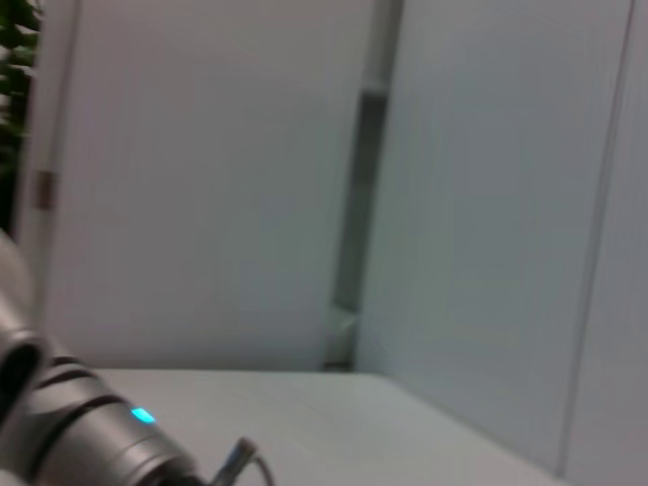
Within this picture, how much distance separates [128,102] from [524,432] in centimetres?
61.9

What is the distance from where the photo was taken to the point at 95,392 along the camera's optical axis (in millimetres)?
281

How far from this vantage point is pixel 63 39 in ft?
2.405

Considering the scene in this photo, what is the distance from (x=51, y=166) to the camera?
0.743 m

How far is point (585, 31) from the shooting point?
676mm

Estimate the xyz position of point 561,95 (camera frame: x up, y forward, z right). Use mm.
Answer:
(167, 695, 259)

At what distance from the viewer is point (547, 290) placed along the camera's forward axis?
0.685m

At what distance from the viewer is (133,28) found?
0.768 meters

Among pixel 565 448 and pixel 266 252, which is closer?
pixel 565 448

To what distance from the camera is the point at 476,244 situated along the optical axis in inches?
30.81

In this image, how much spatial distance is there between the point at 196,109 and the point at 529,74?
42.3 cm

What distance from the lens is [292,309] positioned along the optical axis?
0.921 m

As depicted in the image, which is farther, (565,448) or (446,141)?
(446,141)

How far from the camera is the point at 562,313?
665 millimetres

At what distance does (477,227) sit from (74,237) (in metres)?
0.503

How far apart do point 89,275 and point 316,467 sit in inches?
15.44

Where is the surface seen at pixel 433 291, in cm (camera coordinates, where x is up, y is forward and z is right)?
(-6.4, 84.3, 14.2)

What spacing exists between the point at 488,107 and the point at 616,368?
1.173 feet

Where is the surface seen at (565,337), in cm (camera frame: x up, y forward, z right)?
(-10.0, 66.0, 25.1)

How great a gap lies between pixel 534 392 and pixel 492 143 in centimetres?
30.6

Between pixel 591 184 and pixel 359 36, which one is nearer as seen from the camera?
pixel 591 184
